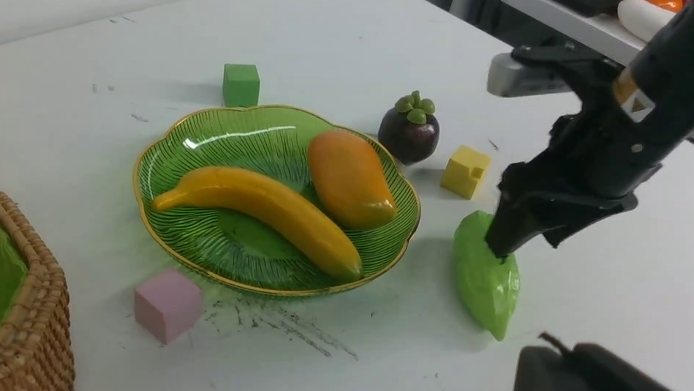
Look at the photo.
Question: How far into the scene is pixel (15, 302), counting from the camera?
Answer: 331 mm

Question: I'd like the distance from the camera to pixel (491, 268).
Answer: 529 mm

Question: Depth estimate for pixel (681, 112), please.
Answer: 403 mm

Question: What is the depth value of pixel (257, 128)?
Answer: 638 mm

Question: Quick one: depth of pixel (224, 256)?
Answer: 538 mm

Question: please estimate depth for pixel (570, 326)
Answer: 571 mm

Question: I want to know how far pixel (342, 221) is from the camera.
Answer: 570 mm

